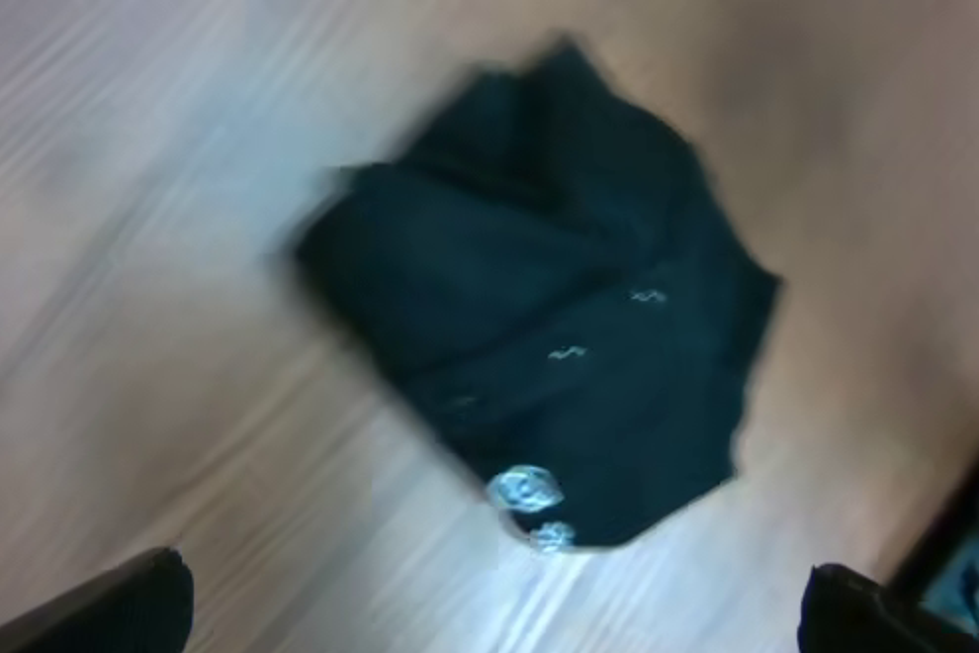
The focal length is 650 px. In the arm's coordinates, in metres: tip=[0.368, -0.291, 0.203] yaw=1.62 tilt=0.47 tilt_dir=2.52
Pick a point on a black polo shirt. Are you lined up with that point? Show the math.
Black polo shirt: pixel (548, 317)
Spot straight below the gripper: (359, 389)
Offset right in the image ≈ 0.065 m
Offset up in the image ≈ 0.035 m
Image right, in the arm's axes = (cos(yaw), sin(yaw)) = (cos(1.62), sin(1.62)) = (-0.049, 0.999)
Image up, in the arm's axes = (-sin(yaw), cos(yaw)) = (-0.999, -0.049)
Move = offset right · image right + offset up · image up = 0.065 · (-0.049, 0.999) + 0.035 · (-0.999, -0.049) = (-0.038, 0.063) m
New position = tip + move = (0.368, -0.291) + (-0.038, 0.063) = (0.330, -0.228) m
Length of the move = √((-0.038)² + 0.063²) = 0.074 m
Lined up (within 0.02 m)? 0.074 ≥ 0.02, so no
